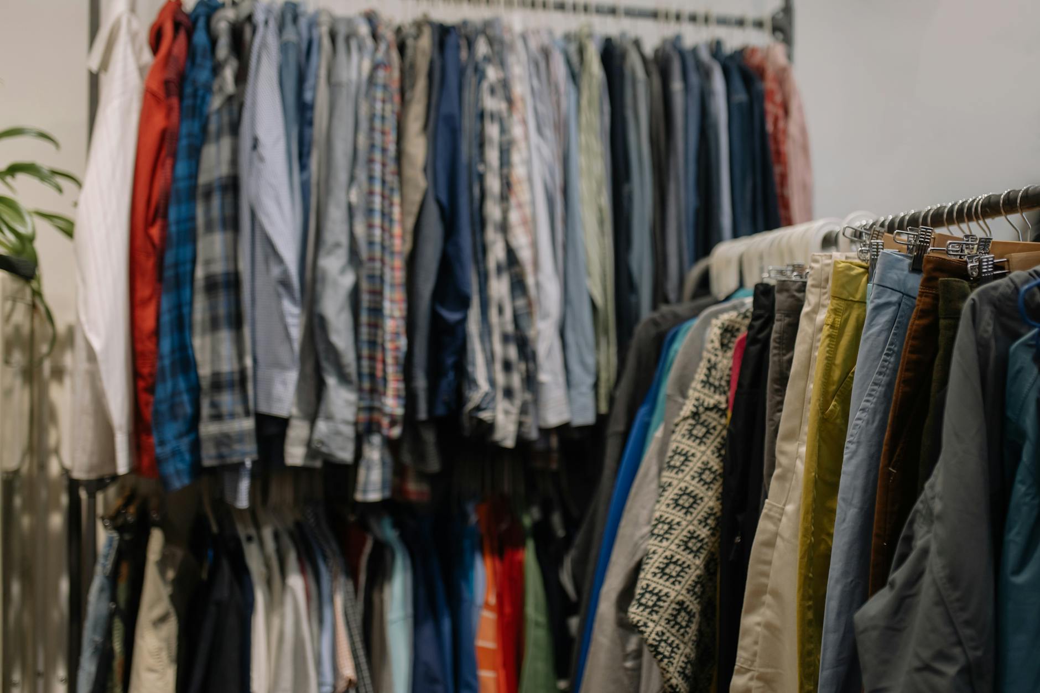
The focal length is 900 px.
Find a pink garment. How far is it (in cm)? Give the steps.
Position in the image: (795, 137)
Edges: (780, 43), (805, 220)
Size in the image = √((805 - 780)² + (220 - 43)²) = 179 px
Actual size ≈ 38.8 cm
Depth = focal length · actual size / size in the image = 900 · 38.8 / 179 = 195.1 cm
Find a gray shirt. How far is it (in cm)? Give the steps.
Position in the image: (313, 210)
Edges: (301, 463), (322, 10)
Size in the image = √((322 - 301)² + (463 - 10)²) = 453 px
Actual size ≈ 84.0 cm
Depth = focal length · actual size / size in the image = 900 · 84.0 / 453 = 166.9 cm
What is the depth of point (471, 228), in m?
1.71
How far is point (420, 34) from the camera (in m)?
1.77
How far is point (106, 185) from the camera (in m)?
1.57
